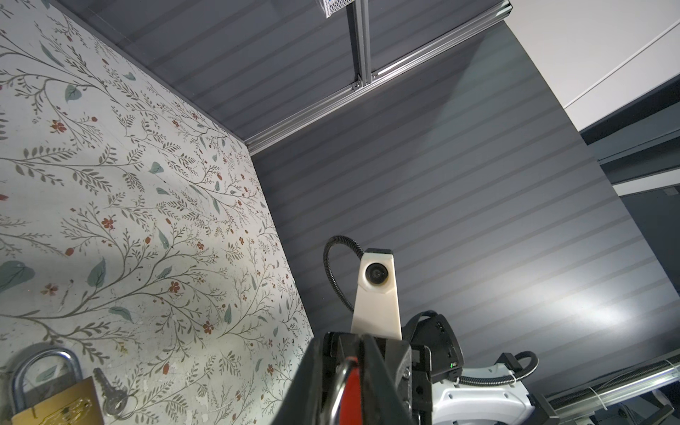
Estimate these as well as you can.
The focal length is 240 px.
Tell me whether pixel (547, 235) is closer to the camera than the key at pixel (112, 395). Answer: no
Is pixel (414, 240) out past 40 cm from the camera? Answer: yes
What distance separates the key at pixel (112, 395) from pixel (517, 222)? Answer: around 87.7 cm
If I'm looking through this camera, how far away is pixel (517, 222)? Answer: around 69.3 cm
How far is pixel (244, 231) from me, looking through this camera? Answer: around 55.9 cm
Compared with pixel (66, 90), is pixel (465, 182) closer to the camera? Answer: no
